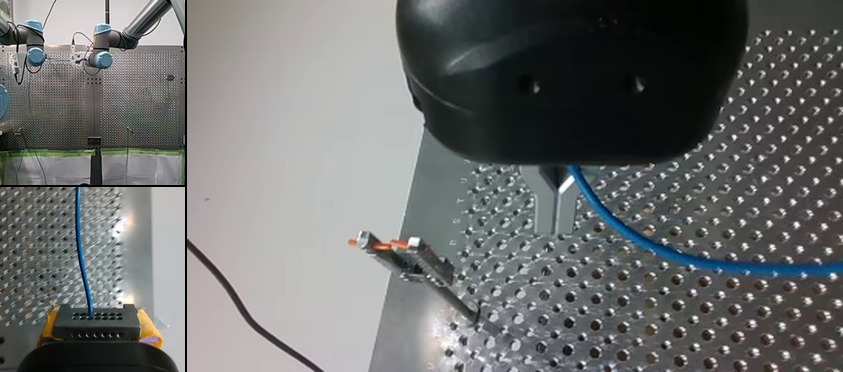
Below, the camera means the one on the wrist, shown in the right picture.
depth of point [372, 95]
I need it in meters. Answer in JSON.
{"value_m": 0.502}
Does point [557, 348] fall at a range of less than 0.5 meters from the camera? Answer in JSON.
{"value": true}
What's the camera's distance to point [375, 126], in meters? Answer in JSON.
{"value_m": 0.482}
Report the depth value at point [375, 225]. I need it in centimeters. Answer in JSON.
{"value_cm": 42.9}
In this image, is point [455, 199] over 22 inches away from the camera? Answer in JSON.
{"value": false}
